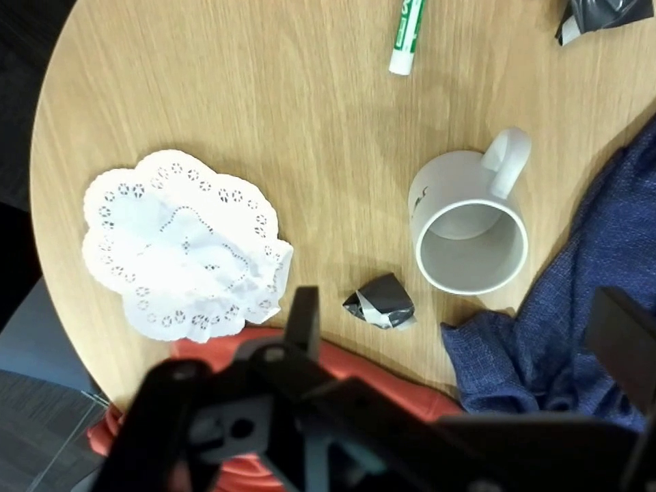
Check whether the distance from the camera to the surface at (352, 437) is below 56 mm.
(A) No (B) Yes
A
What distance separates the surface at (272, 156) from the camera?
(A) 1610 mm (B) 881 mm (C) 482 mm (D) 264 mm
C
Which is more close to camera, the surface at (7, 141) or the surface at (514, 73)?
(A) the surface at (7, 141) (B) the surface at (514, 73)
B
What is the distance between the camera and the surface at (1, 122)?
(A) 2686 mm (B) 1341 mm
B
